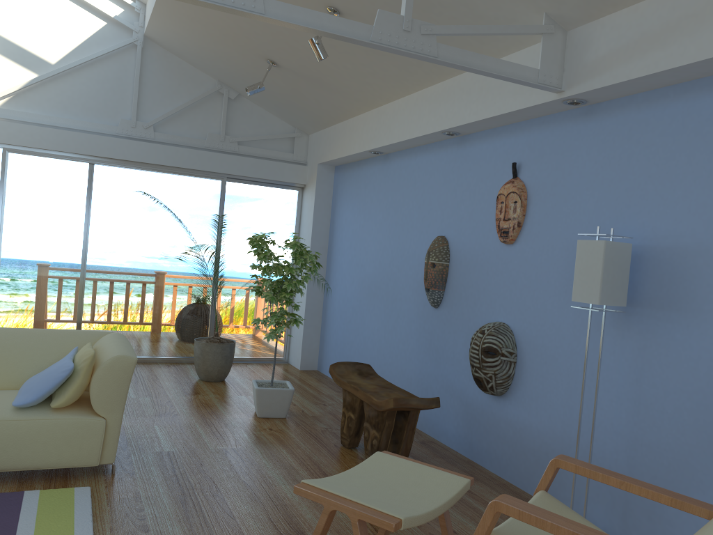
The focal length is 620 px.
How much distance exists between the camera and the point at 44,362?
12.0 ft

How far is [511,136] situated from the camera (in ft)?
12.9

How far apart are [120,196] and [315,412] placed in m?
2.96

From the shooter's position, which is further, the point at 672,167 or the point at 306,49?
the point at 306,49

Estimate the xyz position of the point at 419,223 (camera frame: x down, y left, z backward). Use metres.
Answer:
(-0.35, -0.50, -4.91)

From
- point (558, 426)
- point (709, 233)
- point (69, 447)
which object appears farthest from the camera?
point (558, 426)

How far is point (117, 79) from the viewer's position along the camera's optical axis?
6049 millimetres

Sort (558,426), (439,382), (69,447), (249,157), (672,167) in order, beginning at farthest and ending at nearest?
(249,157) > (439,382) > (558,426) > (69,447) > (672,167)

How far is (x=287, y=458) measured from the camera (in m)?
3.79

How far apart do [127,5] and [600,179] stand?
498cm

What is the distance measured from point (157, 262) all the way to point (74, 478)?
334 cm

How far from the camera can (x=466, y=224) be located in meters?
4.31

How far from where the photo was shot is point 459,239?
14.4 ft

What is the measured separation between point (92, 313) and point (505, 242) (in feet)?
13.7

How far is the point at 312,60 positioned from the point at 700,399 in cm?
369

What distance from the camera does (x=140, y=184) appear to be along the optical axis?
616 cm

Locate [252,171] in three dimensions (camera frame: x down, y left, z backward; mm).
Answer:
(-1023, 1105, -6552)

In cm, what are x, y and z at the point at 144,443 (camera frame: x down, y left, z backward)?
(109, 132, -383)

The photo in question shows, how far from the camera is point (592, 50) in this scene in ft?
10.1

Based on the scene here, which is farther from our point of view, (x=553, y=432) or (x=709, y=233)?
(x=553, y=432)

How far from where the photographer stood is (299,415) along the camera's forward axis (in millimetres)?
4785

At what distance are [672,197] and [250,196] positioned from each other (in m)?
4.66

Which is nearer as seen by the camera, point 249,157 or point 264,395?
point 264,395
